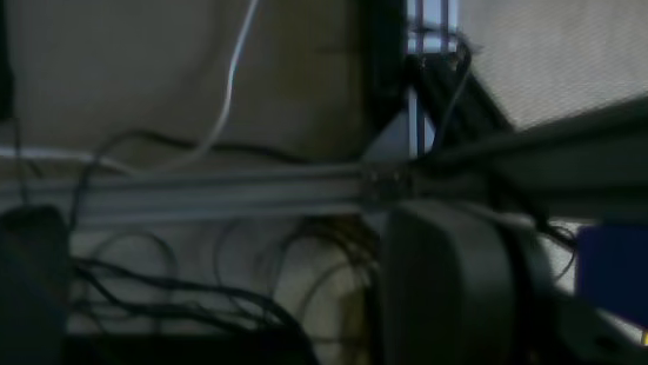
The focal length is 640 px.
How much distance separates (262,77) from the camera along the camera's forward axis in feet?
3.086

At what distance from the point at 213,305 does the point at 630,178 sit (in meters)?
0.684

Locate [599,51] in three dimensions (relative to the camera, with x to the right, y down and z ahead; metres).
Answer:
(0.390, -0.182, 1.020)

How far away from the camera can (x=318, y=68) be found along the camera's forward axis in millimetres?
945

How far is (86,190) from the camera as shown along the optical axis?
881mm

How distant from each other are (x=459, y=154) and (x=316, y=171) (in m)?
0.305

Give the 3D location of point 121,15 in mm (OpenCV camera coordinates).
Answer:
(-293, -236, 934)

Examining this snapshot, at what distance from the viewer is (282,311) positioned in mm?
915

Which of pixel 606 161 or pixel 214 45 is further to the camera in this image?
pixel 214 45

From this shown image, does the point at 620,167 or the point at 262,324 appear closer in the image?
the point at 620,167

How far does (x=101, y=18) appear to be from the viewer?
931 millimetres

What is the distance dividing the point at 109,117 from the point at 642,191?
76.4cm

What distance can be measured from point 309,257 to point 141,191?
0.257 m

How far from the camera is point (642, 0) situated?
3.369ft

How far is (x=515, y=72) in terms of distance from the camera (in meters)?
1.013

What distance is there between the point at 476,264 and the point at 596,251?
29.6 centimetres

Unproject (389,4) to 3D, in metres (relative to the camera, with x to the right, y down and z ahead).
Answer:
(0.077, -0.217, 0.858)

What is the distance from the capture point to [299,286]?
0.920 meters

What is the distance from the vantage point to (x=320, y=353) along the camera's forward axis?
0.915m

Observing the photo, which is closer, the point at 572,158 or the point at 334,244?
the point at 572,158

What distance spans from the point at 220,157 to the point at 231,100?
0.081 meters
